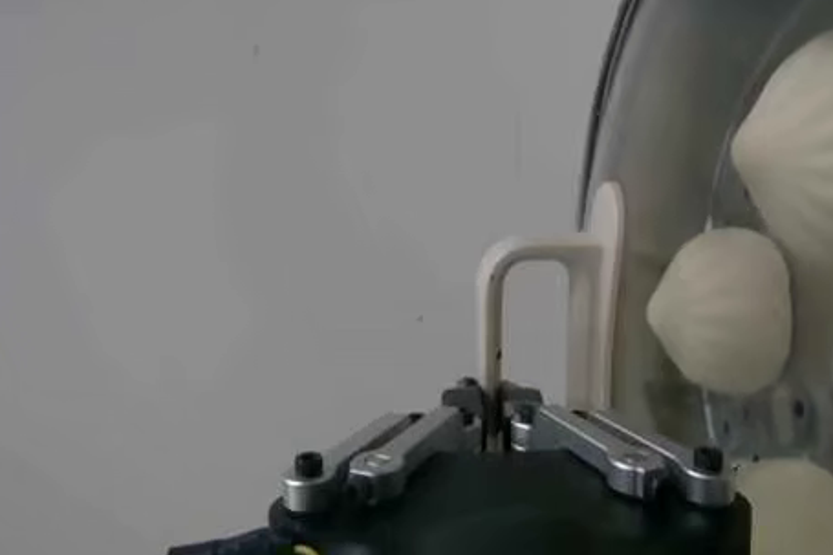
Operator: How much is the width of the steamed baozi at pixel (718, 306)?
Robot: roughly 6.1 cm
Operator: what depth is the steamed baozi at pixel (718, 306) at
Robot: roughly 25.5 cm
